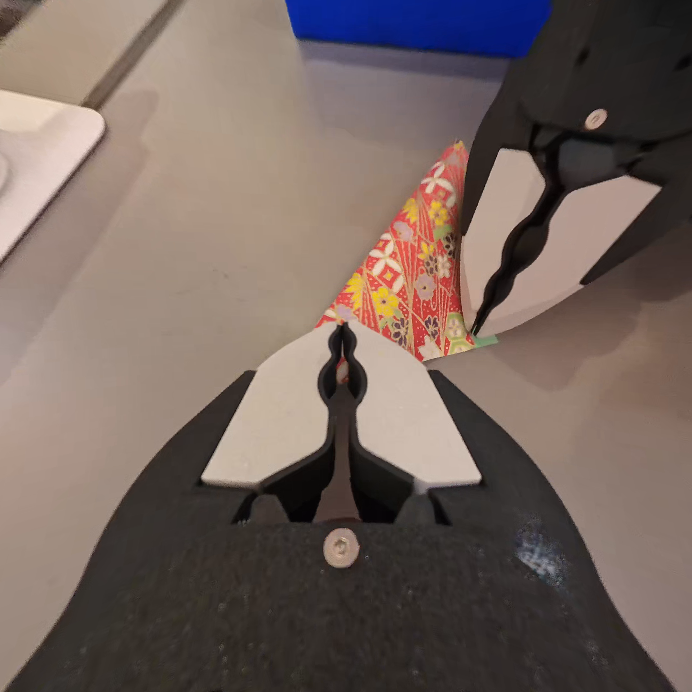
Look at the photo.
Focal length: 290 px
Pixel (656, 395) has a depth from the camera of 16.2 cm.
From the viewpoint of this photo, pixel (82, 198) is 24.1 cm away.
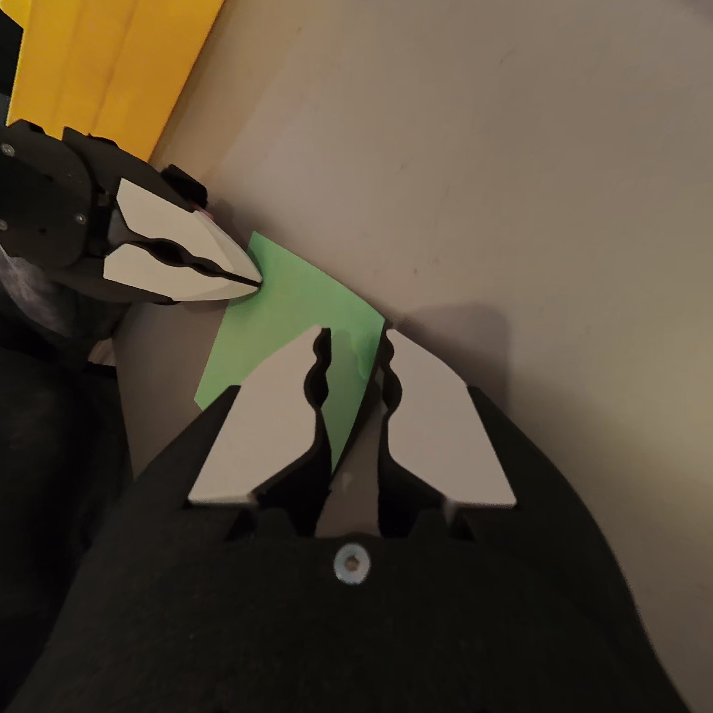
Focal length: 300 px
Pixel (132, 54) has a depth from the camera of 25.5 cm.
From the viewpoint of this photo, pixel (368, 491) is 16.0 cm away.
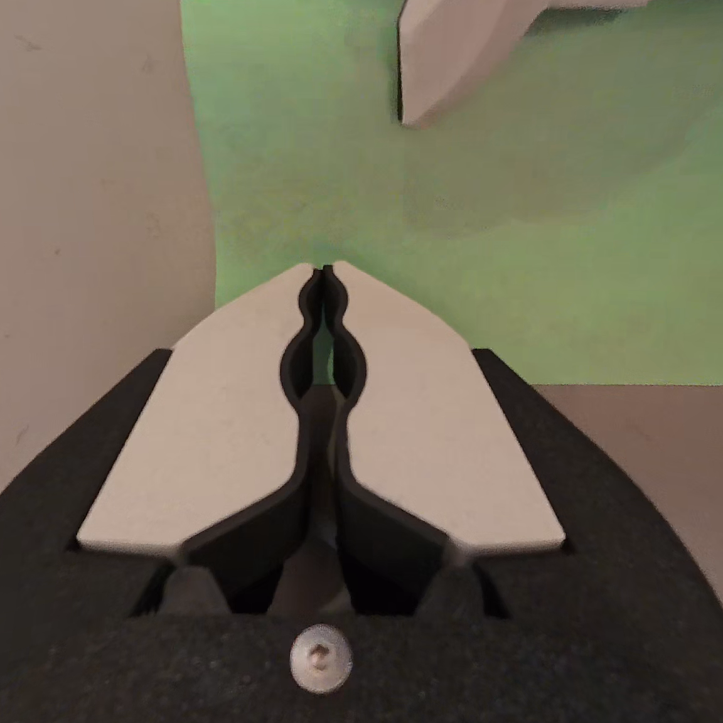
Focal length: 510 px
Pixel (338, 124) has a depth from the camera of 14.7 cm.
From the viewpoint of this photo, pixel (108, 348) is 13.9 cm away.
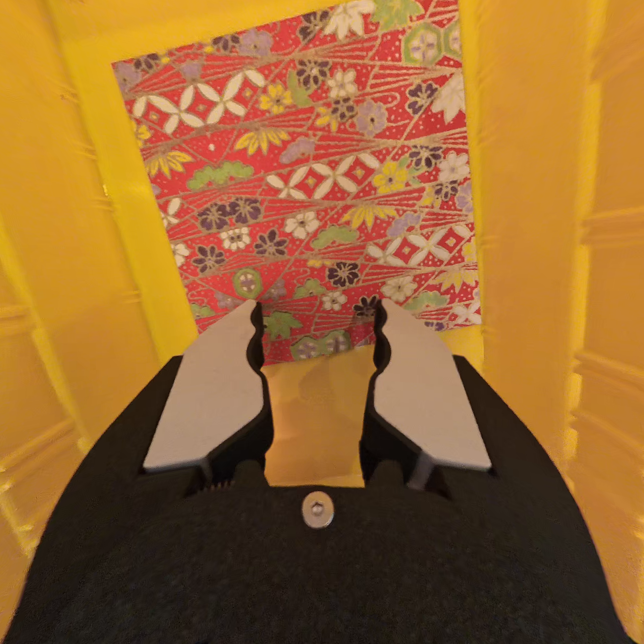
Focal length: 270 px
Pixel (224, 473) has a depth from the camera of 6.5 cm.
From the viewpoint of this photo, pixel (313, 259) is 14.0 cm away.
